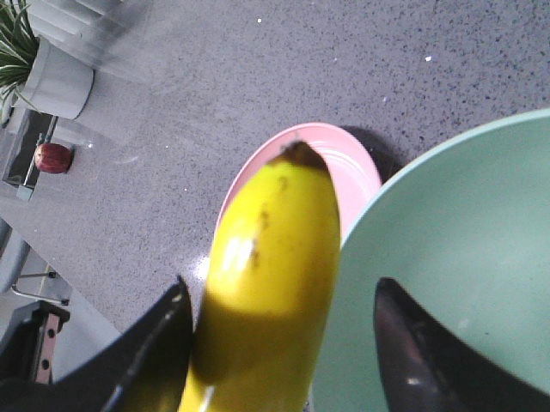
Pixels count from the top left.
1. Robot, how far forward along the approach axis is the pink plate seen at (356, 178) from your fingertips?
About 21.2 cm.
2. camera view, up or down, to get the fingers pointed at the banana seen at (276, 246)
Up.
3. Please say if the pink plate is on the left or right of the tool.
Right.
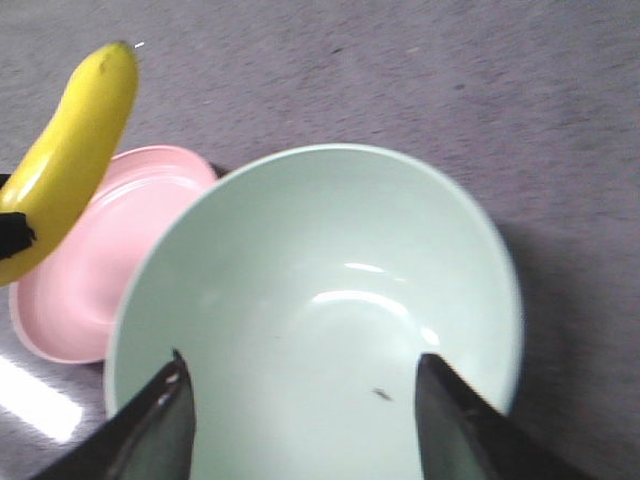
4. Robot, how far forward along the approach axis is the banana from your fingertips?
About 18.9 cm.
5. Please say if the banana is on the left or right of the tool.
Left.
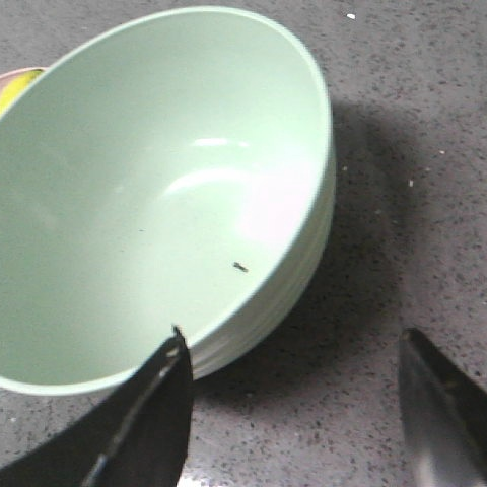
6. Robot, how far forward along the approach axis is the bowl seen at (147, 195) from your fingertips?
About 20.1 cm.
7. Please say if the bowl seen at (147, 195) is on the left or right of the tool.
Left.
